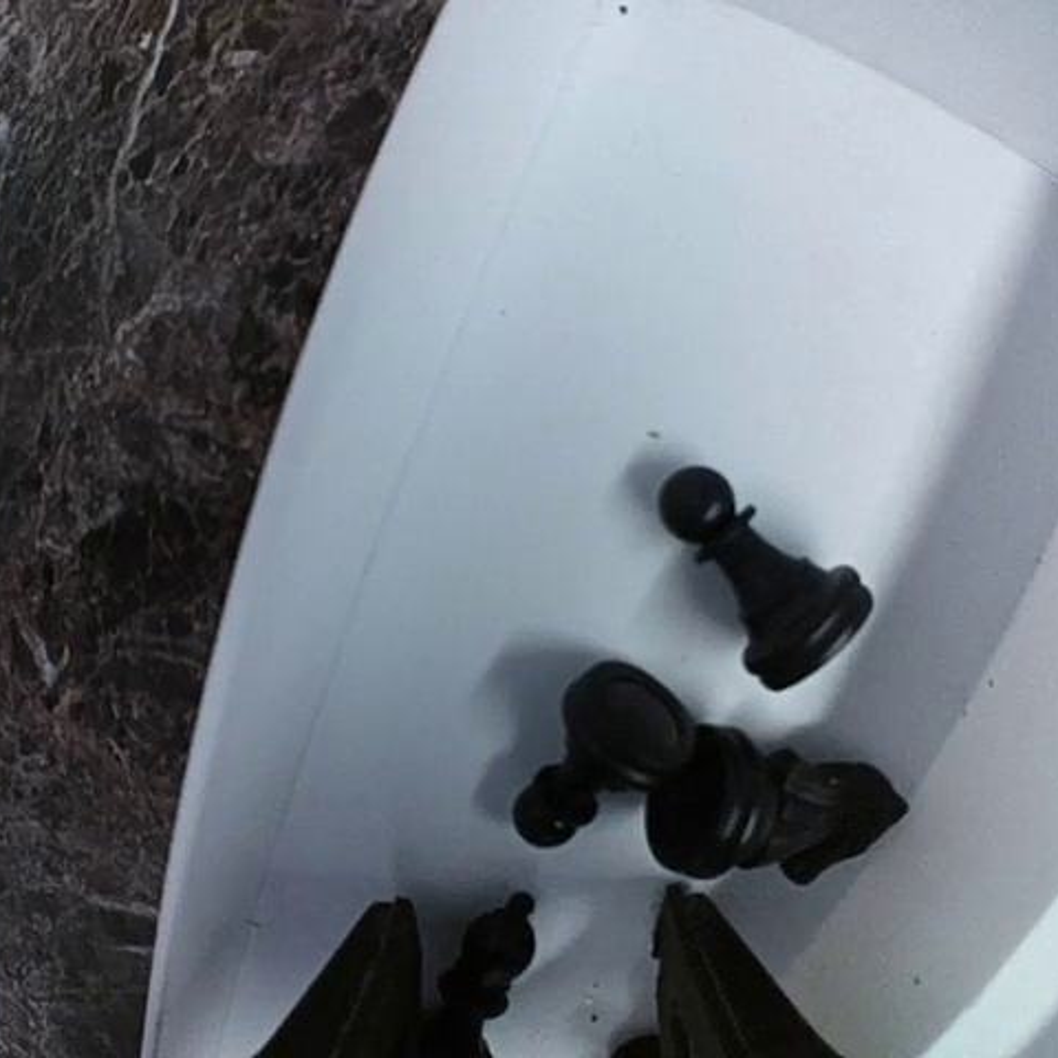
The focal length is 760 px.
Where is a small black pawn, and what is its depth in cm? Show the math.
Location: (801, 611)
Endpoints: (664, 483), (834, 653)
Size in the image = √((834 - 664)² + (653 - 483)²) = 240 px
Physical size ≈ 2.4 cm
Distance = focal length × physical size / size in the image = 760 × 2.4 / 240 = 7.6 cm
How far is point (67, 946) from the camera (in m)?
0.110
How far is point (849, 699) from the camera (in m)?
0.083
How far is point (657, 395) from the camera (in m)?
0.078
